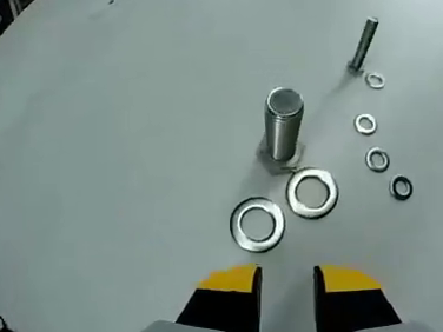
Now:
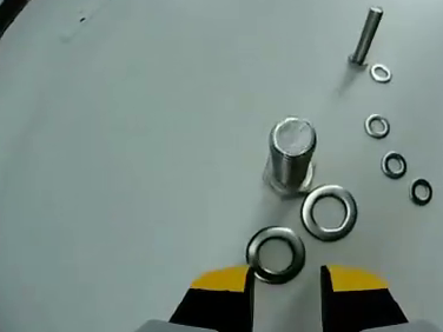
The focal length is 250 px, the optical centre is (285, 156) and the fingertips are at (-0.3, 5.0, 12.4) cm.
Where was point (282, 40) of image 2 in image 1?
[290, 42]
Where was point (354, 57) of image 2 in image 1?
[352, 62]
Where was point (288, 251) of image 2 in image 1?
[270, 223]
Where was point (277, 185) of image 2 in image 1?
[267, 158]
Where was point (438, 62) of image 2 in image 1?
[433, 78]
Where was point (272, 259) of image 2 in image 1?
[254, 228]
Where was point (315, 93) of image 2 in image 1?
[312, 90]
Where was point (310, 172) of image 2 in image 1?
[298, 151]
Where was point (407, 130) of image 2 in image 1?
[394, 132]
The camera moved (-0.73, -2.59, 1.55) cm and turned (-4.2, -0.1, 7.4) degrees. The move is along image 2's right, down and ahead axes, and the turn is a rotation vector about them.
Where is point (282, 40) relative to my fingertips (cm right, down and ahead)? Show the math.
In image 1: (290, 42)
Lens distortion: large, but it mostly cancels out here
Corrected for the turn = (290, 42) rotated by (4.2, 0.1, -7.4) degrees = (274, 19)
Parallax in y = 19 − 40 = -21 px
Pixels from centre = 19 − 156 = -137 px
Depth = (focal length × move down − pixels from centre × move ahead) / parallax = (250 × (-2.59) − (-137) × 1.55) / (-21) = (-647.5 − (-212.35)) / (-21) = -435.15 / (-21) = 20.7 cm
Right of the camera ≈ -0.3 cm
Down from the camera ≈ -10.3 cm
From the fingertips = (right, down, depth) − fingertips = (-0.3, -10.3, 20.7) − (-0.3, 5.0, 12.4) = (0.0, -15.3, 8.3) cm
Between the fingers? no
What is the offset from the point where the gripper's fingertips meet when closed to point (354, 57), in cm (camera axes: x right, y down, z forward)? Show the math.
In image 1: (352, 62)
Lens distortion: large, but it mostly cancels out here
Corrected for the turn = (352, 62) rotated by (4.2, 0.1, -7.4) degrees = (340, 32)
Parallax in y = 32 − 57 = -25 px
Pixels from centre = 32 − 156 = -124 px
Depth = (focal length × move down − pixels from centre × move ahead) / parallax = (250 × (-2.59) − (-124) × 1.55) / (-25) = (-647.5 − (-192.2)) / (-25) = -455.3 / (-25) = 18.2 cm
Right of the camera ≈ 5.5 cm
Down from the camera ≈ -7.9 cm
From the fingertips = (right, down, depth) − fingertips = (5.5, -7.9, 18.2) − (-0.3, 5.0, 12.4) = (5.8, -12.9, 5.8) cm
Between the fingers? no
